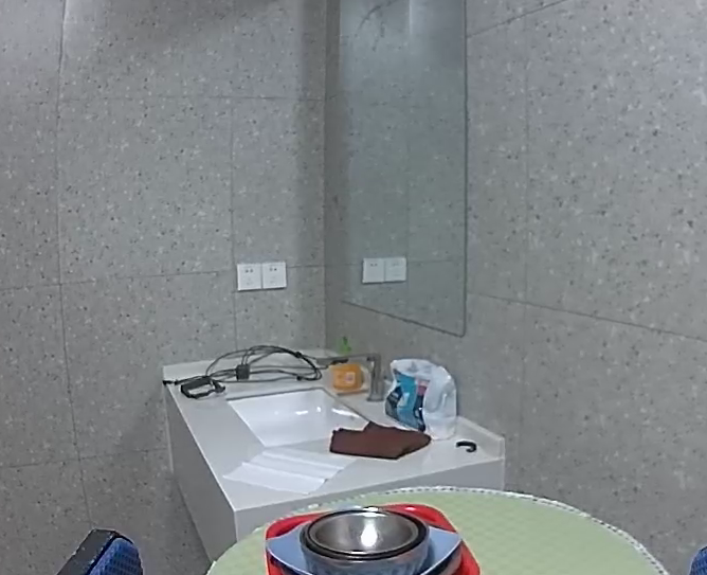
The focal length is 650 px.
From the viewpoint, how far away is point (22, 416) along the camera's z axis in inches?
79.18

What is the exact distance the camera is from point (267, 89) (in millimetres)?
2248

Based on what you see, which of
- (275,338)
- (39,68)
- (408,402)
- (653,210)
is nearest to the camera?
(653,210)

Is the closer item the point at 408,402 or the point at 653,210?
the point at 653,210

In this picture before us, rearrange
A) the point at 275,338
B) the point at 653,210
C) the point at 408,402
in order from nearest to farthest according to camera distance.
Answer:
the point at 653,210 → the point at 408,402 → the point at 275,338

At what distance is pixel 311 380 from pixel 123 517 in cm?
87.3

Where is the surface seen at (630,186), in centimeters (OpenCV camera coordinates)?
(44.7, -17.1, 99.1)

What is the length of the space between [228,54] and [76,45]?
0.538 meters

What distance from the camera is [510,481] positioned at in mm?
1370

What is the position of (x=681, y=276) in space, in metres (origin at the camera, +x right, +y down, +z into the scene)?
(0.493, -0.023, 0.901)

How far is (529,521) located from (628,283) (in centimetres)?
42.3

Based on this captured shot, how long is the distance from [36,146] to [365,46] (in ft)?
3.681

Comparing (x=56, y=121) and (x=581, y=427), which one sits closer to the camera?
(x=581, y=427)

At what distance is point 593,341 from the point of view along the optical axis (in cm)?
110.3

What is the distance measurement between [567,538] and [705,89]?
683 mm

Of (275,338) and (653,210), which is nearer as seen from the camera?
(653,210)

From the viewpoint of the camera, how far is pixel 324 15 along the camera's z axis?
7.530 feet

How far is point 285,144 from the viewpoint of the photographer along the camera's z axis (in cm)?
229.8

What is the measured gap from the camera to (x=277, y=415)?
70.58 inches

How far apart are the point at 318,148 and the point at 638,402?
1.630 meters

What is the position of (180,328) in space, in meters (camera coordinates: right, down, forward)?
(-0.600, 0.136, 2.207)

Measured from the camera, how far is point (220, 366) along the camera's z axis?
7.320ft

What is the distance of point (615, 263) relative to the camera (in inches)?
40.94
